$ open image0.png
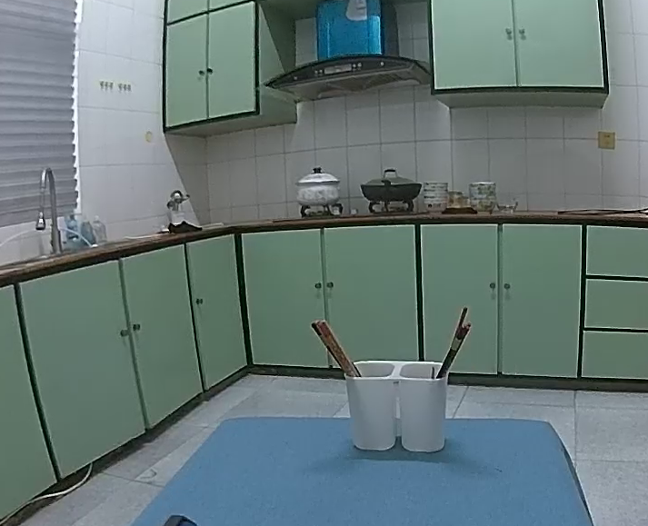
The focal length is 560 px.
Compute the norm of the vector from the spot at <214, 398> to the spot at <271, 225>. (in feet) approximately 2.9 feet
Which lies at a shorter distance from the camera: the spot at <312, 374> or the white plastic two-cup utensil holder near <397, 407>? the white plastic two-cup utensil holder near <397, 407>
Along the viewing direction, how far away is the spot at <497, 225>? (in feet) approximately 7.7 feet
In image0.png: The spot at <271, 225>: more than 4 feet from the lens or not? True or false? true
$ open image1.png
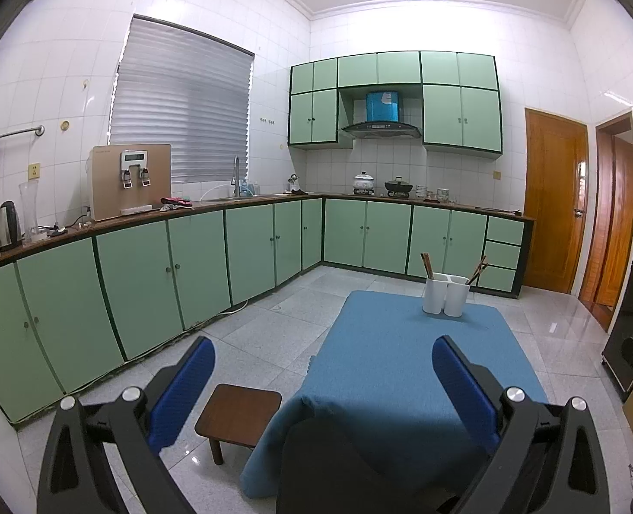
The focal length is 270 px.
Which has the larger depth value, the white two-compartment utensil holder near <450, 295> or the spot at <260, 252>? the spot at <260, 252>
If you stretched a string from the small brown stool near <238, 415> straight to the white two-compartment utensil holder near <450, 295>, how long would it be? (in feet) approximately 2.6 feet
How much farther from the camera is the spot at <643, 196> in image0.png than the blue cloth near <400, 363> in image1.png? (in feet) 6.4 feet
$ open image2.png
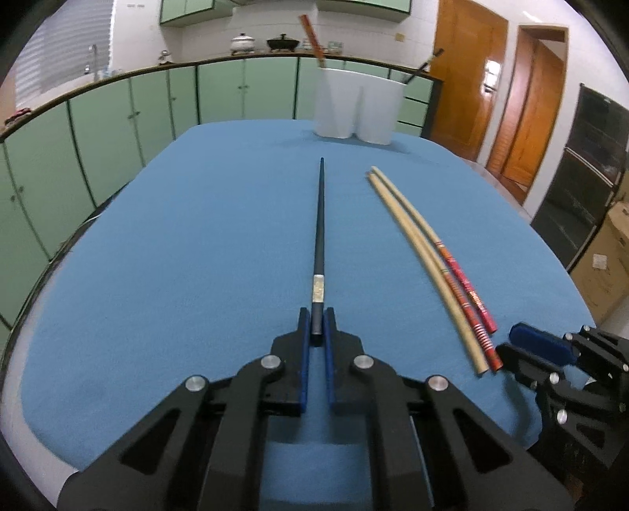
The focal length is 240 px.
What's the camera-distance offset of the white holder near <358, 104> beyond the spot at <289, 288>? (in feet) approximately 0.6 feet
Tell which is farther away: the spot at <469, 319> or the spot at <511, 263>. the spot at <511, 263>
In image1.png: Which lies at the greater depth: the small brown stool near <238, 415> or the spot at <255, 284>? the spot at <255, 284>
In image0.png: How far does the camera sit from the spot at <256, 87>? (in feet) approximately 9.3 feet
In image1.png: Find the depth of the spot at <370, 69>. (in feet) approximately 7.4 feet
